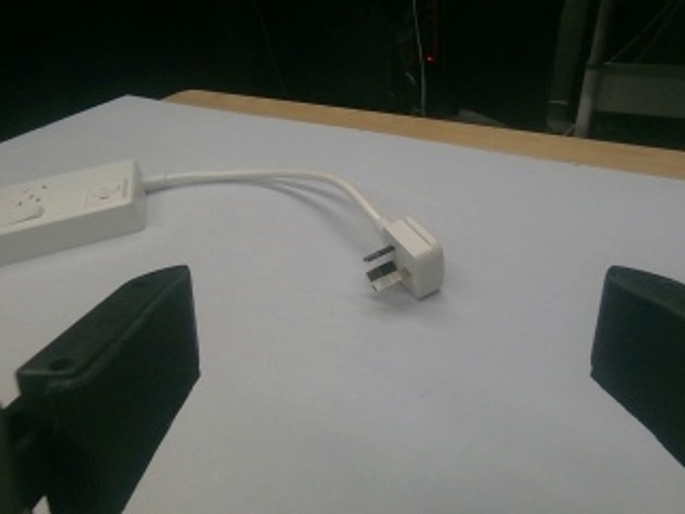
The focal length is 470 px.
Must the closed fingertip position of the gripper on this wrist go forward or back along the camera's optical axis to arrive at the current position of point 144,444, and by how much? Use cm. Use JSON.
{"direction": "back", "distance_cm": 3.9}

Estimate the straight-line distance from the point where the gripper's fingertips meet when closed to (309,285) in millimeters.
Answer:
157

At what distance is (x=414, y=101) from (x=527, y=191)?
5.792 ft

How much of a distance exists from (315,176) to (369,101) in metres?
1.52

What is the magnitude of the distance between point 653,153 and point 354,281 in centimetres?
30.3

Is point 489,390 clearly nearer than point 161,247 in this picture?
Yes

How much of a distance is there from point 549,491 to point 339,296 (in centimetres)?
13.5

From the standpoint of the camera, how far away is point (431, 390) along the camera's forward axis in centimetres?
19.7

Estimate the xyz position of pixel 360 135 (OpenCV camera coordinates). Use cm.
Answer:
(1.7, -11.6, 44.5)

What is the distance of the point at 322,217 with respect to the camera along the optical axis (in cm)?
32.8

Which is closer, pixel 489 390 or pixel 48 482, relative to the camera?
pixel 48 482

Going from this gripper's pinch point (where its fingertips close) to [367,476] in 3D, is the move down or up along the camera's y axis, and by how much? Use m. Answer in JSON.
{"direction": "down", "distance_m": 0.073}

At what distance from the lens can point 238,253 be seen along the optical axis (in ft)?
0.99

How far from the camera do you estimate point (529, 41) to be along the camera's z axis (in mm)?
1792

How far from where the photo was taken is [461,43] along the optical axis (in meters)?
1.98

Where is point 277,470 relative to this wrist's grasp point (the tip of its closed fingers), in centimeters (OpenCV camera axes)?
(-3.3, 7.4, 6.2)

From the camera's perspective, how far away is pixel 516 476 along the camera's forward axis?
16.3 cm

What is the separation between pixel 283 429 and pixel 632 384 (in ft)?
0.45

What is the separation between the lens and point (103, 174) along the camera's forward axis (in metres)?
0.37

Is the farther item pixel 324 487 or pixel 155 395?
pixel 324 487

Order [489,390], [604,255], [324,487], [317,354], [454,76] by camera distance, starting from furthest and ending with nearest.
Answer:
[454,76] > [604,255] > [317,354] > [489,390] > [324,487]

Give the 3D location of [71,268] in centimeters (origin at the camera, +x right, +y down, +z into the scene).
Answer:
(-18.0, 0.8, 30.8)

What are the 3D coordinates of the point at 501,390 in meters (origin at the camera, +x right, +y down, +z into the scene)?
(0.066, 0.056, 0.194)

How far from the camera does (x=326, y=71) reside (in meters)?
1.76

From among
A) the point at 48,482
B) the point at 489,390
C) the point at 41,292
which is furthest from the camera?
the point at 41,292

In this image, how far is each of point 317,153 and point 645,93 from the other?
143.1cm

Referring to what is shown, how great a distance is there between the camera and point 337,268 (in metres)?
0.28
